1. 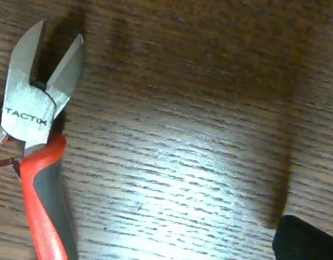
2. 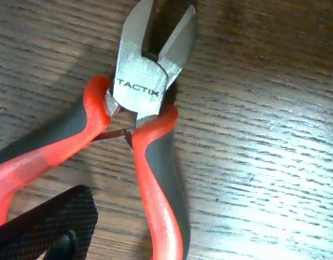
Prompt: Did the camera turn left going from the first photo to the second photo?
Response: yes

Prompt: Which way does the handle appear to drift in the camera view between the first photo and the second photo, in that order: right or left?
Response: right

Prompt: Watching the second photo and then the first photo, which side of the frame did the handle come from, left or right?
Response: right

